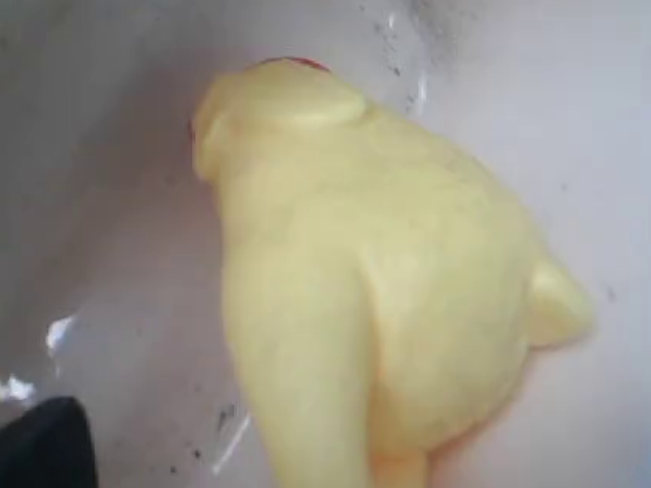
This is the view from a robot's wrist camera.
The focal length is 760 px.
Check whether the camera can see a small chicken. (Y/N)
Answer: Y
